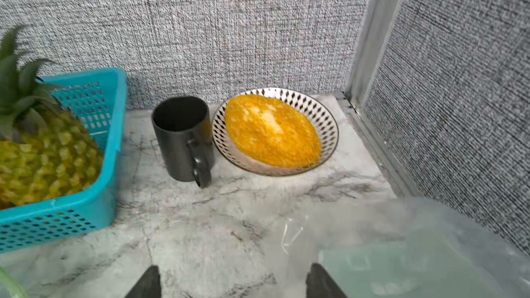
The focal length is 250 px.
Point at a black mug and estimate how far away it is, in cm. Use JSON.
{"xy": [180, 116], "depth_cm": 39.2}
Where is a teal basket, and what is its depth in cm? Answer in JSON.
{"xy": [93, 92], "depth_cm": 43.6}
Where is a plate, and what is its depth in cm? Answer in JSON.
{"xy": [304, 103], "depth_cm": 47.5}
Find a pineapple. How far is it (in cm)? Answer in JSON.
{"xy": [41, 151], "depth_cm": 25.8}
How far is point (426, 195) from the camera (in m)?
0.42
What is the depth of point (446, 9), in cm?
36.0
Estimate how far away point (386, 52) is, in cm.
48.7
